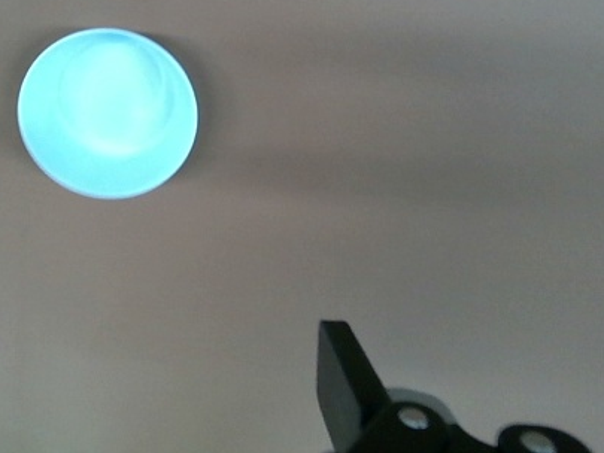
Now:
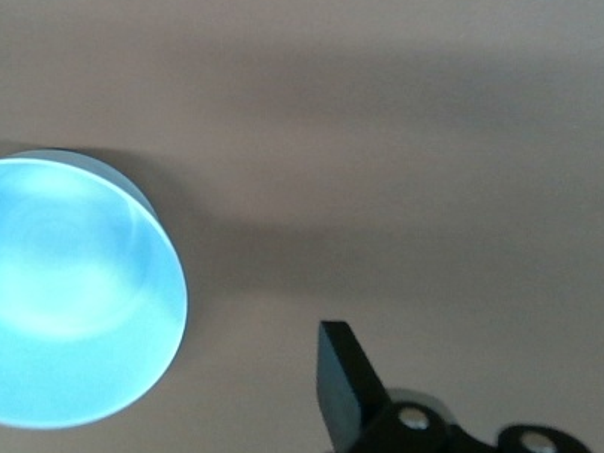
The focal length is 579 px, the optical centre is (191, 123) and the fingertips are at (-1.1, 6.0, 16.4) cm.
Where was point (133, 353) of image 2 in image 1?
[162, 159]
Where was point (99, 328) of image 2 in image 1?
[141, 148]
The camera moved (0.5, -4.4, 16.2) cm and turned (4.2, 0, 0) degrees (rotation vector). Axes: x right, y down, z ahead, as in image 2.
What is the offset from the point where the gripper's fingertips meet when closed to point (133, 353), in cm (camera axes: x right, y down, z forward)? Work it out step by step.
Match in image 1: (162, 159)
Lens distortion: small
Without the rotation = (162, 159) rotated by (-4.2, 0, 0) degrees = (162, 202)
Parallax in y = 202 - 353 = -151 px
Pixels from centre = 202 - 123 = 79 px
Depth = (focal length * move down - pixels from centre * move ahead) / parallax = (579 * (-4.4) - 79 * 16.2) / (-151) = (-2547.6 - 1279.8) / (-151) = -3827.4 / (-151) = 25.3 cm
Right of the camera = (x - centre x) * depth / focal length = (133 - 191) * 25.3 / 579 = -2.5 cm
Down from the camera = (y - centre y) * depth / focal length = (353 - 123) * 25.3 / 579 = 10.1 cm
From the fingertips = (right, down, depth) - fingertips = (-2.5, 10.1, 25.3) - (-1.1, 6.0, 16.4) = (-1.4, 4.1, 8.9) cm
If I closed now, would that point be between the fingertips? no
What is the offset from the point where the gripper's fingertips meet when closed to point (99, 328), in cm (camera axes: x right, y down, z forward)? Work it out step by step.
Match in image 1: (141, 148)
Lens distortion: small
Without the rotation = (141, 148) rotated by (-4.2, 0, 0) degrees = (141, 191)
Parallax in y = 191 - 328 = -137 px
Pixels from centre = 191 - 123 = 68 px
Depth = (focal length * move down - pixels from centre * move ahead) / parallax = (579 * (-4.4) - 68 * 16.2) / (-137) = (-2547.6 - 1101.6) / (-137) = -3649.2 / (-137) = 26.6 cm
Right of the camera = (x - centre x) * depth / focal length = (99 - 191) * 26.6 / 579 = -4.2 cm
Down from the camera = (y - centre y) * depth / focal length = (328 - 123) * 26.6 / 579 = 9.4 cm
From the fingertips = (right, down, depth) - fingertips = (-4.2, 9.4, 26.6) - (-1.1, 6.0, 16.4) = (-3.1, 3.4, 10.2) cm
If I closed now, would that point be between the fingertips? no
